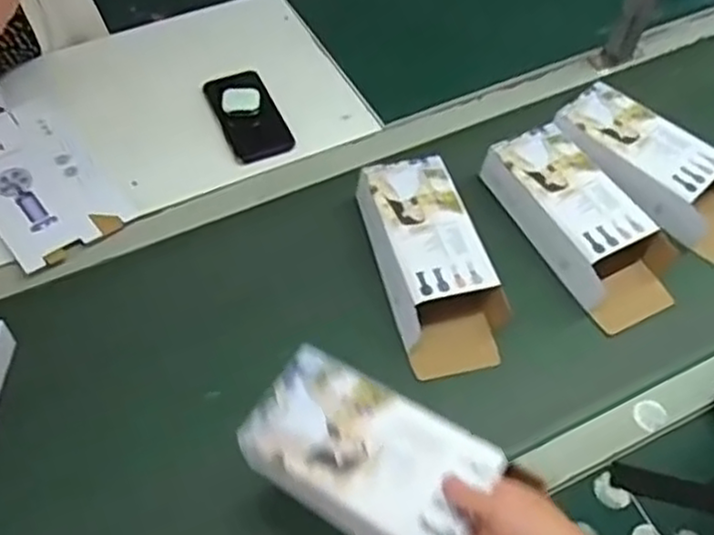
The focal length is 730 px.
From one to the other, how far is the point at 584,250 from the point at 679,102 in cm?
35.5

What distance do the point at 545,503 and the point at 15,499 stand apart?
50.4 cm

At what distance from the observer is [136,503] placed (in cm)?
72.5

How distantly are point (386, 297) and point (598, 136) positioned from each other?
32.3cm

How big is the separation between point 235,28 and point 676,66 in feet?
2.029

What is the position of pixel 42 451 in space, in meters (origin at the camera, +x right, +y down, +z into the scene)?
(-0.316, 0.185, 0.713)

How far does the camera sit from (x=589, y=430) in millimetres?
727

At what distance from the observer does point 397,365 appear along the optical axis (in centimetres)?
76.7

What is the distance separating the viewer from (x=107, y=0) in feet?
6.703

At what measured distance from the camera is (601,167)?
859mm

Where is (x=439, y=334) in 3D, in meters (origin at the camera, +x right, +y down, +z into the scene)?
(0.087, 0.071, 0.772)

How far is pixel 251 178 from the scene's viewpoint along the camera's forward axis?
2.868 feet

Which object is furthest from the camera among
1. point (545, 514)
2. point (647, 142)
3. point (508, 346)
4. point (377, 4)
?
point (377, 4)

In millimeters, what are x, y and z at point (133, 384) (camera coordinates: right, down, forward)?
(-234, 123, 749)

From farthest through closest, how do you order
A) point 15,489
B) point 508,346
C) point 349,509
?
point 508,346 → point 15,489 → point 349,509

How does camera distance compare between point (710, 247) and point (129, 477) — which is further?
point (710, 247)

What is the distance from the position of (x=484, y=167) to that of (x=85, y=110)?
0.515 meters

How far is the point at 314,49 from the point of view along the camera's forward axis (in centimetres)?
102.1

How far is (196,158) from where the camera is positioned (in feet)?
2.930

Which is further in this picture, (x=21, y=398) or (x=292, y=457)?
(x=21, y=398)

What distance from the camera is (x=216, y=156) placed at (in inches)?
35.18

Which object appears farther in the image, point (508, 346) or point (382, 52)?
point (382, 52)

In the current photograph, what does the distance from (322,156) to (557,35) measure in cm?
50.5
